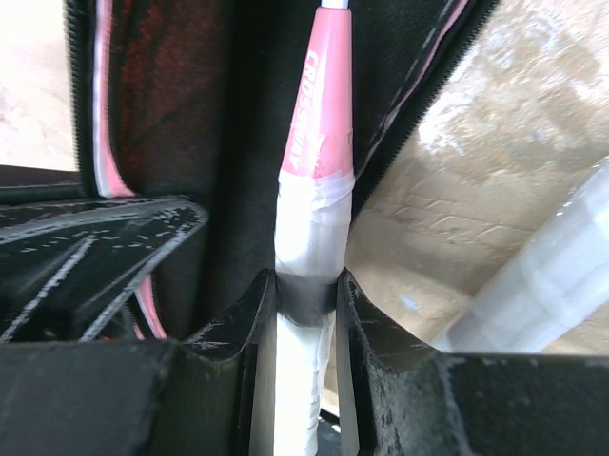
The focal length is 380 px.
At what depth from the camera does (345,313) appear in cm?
10.7

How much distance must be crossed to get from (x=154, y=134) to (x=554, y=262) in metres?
0.121

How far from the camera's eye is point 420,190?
0.139m

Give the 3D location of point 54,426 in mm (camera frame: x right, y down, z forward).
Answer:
(-20, 15, 29)

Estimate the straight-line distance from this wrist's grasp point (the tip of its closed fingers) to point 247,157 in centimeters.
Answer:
5.7

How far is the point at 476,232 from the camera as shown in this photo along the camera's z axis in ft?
0.440

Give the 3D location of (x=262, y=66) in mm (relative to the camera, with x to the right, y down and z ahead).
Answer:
(-18, -61, 137)

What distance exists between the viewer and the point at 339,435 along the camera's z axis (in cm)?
24.2

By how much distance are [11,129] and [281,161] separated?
1.006 ft

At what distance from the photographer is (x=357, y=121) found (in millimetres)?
137

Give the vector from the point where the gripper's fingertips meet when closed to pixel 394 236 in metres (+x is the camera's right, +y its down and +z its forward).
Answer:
(0.035, -0.017, 0.005)

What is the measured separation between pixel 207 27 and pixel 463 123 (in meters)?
0.083

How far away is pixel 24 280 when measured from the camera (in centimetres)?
11.5

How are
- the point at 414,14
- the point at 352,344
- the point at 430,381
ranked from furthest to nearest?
the point at 414,14, the point at 352,344, the point at 430,381

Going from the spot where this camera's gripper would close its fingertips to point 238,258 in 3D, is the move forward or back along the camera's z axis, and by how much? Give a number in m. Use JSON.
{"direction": "forward", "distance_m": 0.036}

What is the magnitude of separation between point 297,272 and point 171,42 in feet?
0.258

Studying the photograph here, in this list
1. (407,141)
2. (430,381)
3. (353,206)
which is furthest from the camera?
(353,206)

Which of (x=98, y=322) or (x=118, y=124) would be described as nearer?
(x=118, y=124)

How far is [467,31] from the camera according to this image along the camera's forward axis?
0.356 feet

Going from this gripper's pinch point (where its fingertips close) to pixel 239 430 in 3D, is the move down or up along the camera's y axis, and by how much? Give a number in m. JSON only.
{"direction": "down", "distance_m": 0.017}

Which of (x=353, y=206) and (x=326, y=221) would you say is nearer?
(x=326, y=221)

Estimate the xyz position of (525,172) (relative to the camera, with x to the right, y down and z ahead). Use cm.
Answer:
(6.7, -1.9, 11.7)

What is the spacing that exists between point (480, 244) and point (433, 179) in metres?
0.029

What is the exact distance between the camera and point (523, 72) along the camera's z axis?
0.106 meters

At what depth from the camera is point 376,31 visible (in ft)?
0.390

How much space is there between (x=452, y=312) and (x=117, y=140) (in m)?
0.137

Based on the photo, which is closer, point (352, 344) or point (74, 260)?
point (352, 344)
